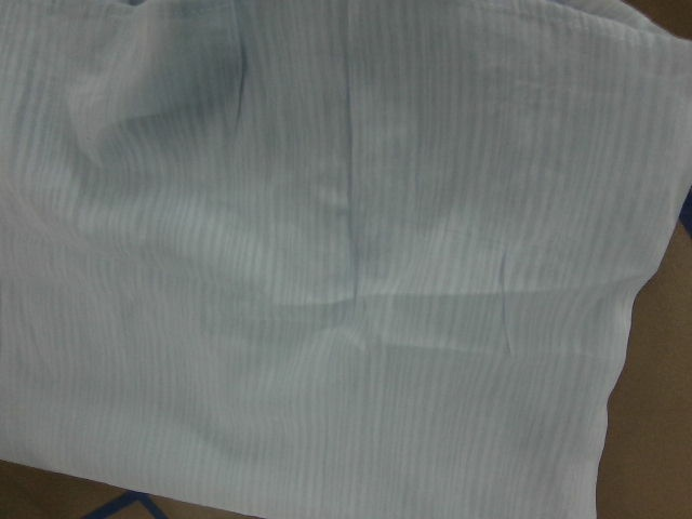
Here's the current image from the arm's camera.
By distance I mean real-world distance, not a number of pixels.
Between pixel (137, 21) and pixel (410, 372), how far is it?
225 mm.
Based on this photo, what's the distance between pixel (217, 57) and pixel (612, 230)?
201 mm.
Between pixel (529, 144) and pixel (315, 322), what's closest to the camera?
Pixel (529, 144).
